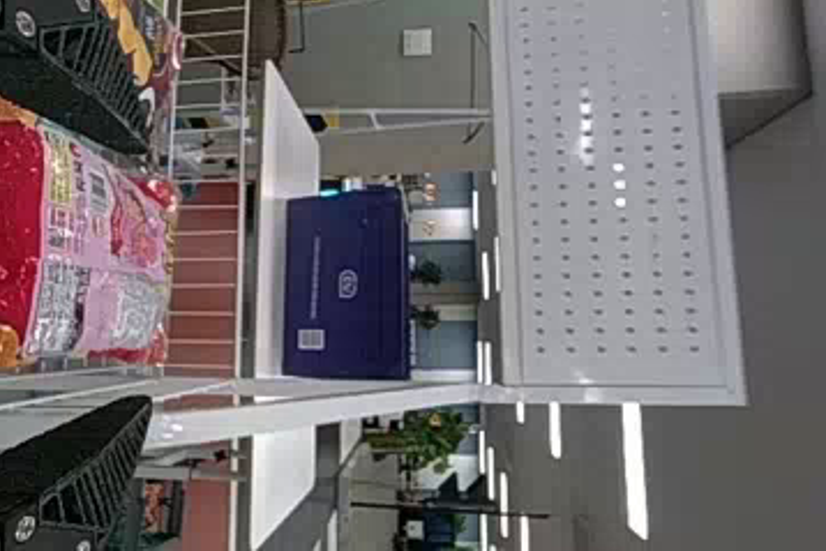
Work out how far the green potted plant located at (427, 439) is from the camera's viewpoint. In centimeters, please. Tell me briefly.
Roughly 877.6 cm.
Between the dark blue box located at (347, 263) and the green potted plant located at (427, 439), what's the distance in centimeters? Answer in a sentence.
It comes to 811.5 cm.
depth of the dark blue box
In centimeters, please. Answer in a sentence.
The dark blue box sits about 135.4 cm away.
